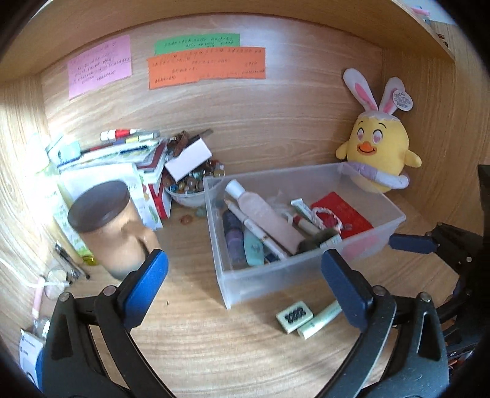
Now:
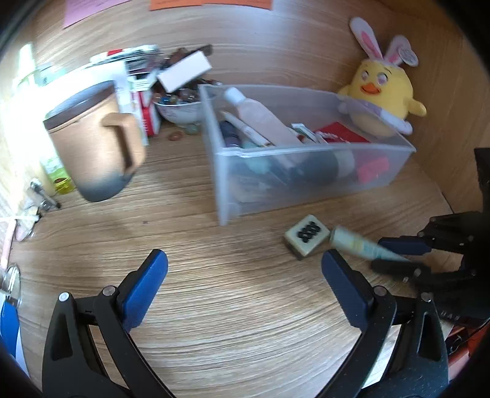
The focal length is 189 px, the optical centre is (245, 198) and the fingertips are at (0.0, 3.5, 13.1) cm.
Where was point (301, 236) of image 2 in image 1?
[289, 319]
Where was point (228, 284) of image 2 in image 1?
[232, 351]
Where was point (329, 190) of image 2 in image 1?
[319, 273]
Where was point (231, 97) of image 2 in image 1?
[232, 190]
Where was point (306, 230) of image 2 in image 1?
[293, 313]
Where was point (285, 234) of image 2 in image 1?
[277, 316]
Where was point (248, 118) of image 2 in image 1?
[248, 211]
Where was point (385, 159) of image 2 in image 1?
[371, 239]
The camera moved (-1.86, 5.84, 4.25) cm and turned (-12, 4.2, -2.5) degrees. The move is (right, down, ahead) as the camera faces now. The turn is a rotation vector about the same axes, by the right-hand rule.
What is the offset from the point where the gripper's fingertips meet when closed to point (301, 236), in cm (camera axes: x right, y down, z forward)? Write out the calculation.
In image 1: (289, 319)
Lens distortion: too large to triangulate
Depth: about 14.4 cm
Right of the camera: about 4.5 cm
Down from the camera: about 3.1 cm
From the fingertips = (right, down, depth) - fingertips = (4.5, 3.1, 14.4) - (0.0, 3.5, 13.1) = (4.5, -0.4, 1.3) cm
Between the fingers? maybe
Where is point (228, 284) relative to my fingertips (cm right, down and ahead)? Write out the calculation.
In image 1: (232, 351)
Lens distortion: too large to triangulate
Depth: about 13.1 cm
Right of the camera: about -1.3 cm
Down from the camera: about 6.5 cm
From the fingertips = (right, down, depth) - fingertips = (-1.3, 6.5, 13.1) - (0.0, 3.5, 13.1) = (-1.3, 3.0, 0.0) cm
Between the fingers? no
